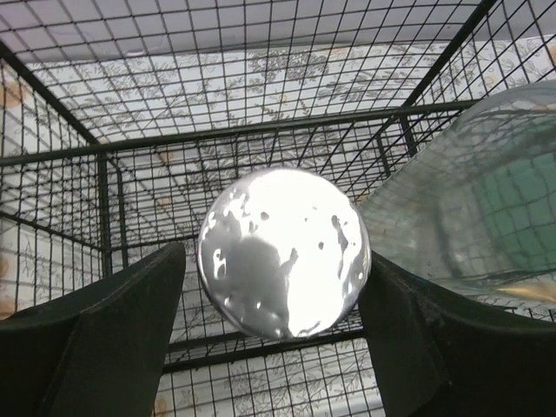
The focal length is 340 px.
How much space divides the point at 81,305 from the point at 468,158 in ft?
0.352

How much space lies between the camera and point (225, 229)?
0.109 m

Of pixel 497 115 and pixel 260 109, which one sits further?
pixel 260 109

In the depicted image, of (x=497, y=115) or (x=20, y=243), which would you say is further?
(x=20, y=243)

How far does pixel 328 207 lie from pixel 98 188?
0.684 feet

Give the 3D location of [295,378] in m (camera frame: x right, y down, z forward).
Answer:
(0.020, 0.132, 0.269)

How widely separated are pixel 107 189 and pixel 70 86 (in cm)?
13.6

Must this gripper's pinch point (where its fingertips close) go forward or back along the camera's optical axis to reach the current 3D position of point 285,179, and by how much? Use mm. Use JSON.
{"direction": "back", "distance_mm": 33}

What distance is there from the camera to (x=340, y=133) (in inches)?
12.74

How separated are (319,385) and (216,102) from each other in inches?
10.43

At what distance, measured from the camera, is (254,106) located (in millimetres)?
327

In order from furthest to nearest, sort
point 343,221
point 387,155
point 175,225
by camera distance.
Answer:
point 387,155
point 175,225
point 343,221

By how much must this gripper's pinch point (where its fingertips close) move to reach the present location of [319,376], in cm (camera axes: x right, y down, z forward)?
(4.0, 11.3, 12.1)

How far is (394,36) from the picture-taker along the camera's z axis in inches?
13.53

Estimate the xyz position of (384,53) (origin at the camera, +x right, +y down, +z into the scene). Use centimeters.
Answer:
(11.8, -16.4, 35.1)

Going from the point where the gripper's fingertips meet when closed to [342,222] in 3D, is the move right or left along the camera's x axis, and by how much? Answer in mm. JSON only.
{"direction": "right", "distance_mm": 25}

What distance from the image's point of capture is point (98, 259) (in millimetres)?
281

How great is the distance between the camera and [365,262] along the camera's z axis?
0.361 ft

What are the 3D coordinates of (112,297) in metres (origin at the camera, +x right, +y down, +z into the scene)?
(-0.040, 0.022, 0.086)

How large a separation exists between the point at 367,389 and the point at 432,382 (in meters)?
0.224

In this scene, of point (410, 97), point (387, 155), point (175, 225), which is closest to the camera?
point (410, 97)

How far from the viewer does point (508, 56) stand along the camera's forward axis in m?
0.359

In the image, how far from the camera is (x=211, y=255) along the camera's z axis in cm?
10.6

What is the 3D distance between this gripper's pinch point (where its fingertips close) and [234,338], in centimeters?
15.2

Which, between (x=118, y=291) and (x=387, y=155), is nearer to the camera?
(x=118, y=291)

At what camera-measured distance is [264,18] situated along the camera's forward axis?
0.311m

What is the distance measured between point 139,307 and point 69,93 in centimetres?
30.2
